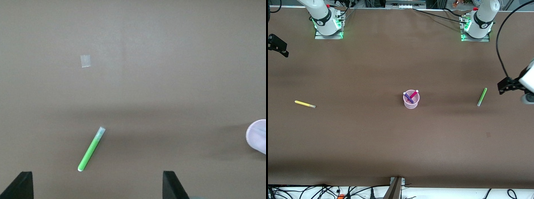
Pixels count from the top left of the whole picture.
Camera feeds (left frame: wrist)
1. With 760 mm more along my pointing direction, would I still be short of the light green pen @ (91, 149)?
No
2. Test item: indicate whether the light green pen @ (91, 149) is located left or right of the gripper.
Left
